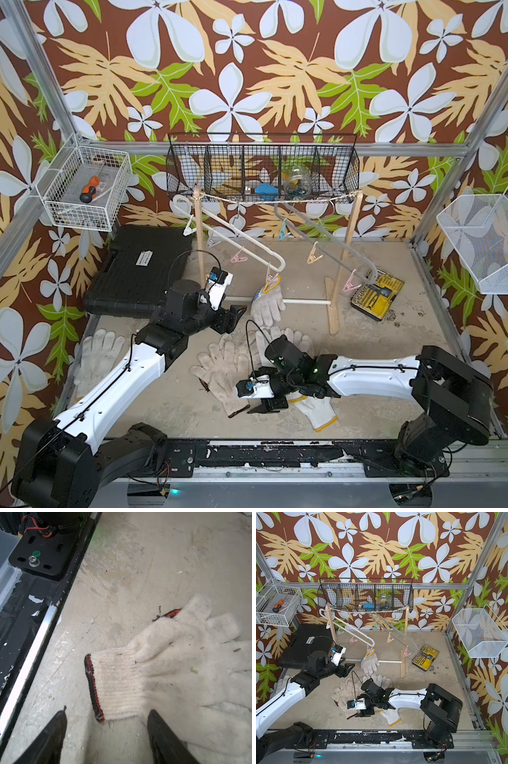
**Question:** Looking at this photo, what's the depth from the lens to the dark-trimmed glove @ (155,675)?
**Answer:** 15.6 cm

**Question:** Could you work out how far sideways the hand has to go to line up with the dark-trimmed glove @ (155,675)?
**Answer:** 5.4 cm right

